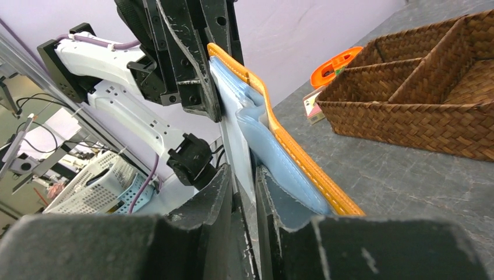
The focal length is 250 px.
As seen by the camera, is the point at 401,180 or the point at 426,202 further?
the point at 401,180

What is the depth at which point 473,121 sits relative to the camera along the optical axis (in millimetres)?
247

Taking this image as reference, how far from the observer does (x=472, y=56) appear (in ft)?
1.238

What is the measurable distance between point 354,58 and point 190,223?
1.636 feet

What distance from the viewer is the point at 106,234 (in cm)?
3.2

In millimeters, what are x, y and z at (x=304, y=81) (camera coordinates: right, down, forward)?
(196, -195, 833)

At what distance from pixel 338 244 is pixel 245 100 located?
3.93 inches

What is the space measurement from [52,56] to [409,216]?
56.4 cm

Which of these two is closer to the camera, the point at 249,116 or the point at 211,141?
the point at 249,116

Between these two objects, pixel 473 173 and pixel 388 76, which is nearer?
pixel 473 173

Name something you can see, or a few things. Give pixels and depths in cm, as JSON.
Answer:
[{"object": "pale grey-white credit card", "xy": [234, 137], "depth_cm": 14.9}]

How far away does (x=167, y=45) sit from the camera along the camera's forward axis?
0.654 ft

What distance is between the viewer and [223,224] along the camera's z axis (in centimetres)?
9.1

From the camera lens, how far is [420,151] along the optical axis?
331mm

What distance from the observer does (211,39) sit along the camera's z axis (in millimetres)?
178

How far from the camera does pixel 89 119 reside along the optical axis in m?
0.759

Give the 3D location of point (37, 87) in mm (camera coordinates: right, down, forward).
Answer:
(-589, -150, 705)

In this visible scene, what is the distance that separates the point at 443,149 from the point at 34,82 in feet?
3.076
